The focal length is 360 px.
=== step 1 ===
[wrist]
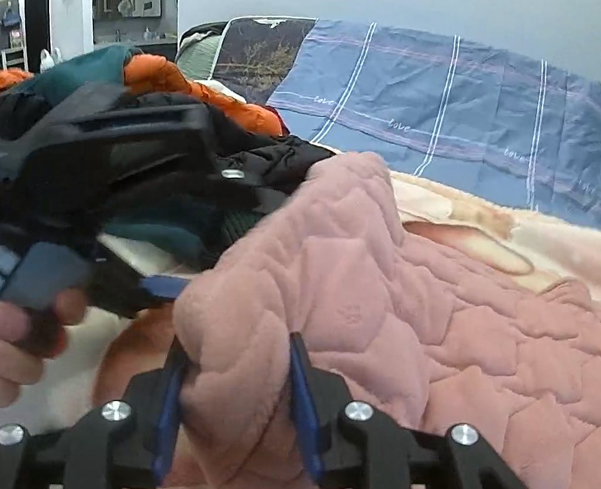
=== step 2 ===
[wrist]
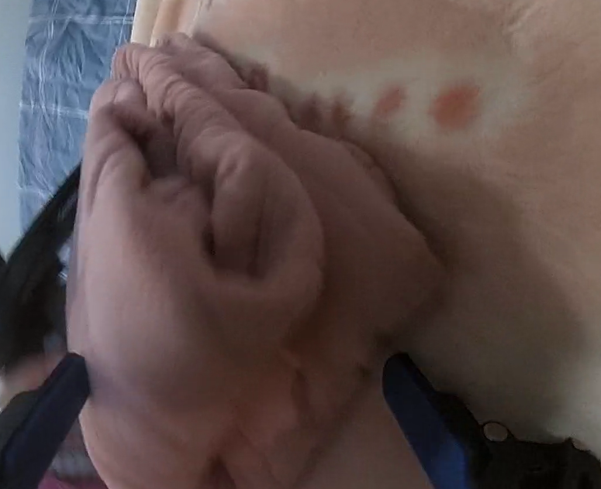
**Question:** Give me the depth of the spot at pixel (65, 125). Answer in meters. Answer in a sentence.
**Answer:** It's roughly 0.897 m from the lens.

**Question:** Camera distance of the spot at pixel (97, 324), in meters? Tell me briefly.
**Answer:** 0.074 m from the camera.

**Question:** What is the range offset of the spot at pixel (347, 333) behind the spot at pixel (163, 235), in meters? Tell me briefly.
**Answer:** About 0.025 m further away.

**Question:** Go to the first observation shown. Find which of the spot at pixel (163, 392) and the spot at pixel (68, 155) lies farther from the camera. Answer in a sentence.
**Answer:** That would be the spot at pixel (68, 155).

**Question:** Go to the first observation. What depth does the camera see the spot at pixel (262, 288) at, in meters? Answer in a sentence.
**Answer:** Its depth is about 0.116 m.

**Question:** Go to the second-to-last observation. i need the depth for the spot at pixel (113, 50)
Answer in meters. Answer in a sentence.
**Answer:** The camera is 0.364 m from the spot at pixel (113, 50).

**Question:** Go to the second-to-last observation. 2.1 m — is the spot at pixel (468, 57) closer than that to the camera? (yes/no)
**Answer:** yes

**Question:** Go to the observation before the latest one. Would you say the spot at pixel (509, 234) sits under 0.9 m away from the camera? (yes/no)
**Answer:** yes

